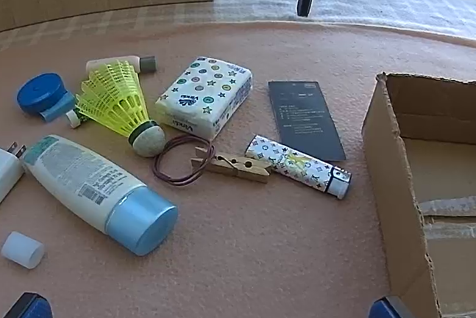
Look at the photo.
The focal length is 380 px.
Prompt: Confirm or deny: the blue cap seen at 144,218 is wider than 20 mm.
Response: yes

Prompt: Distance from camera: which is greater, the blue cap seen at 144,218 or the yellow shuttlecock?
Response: the yellow shuttlecock

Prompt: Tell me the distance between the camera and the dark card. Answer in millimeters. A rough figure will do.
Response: 307 mm

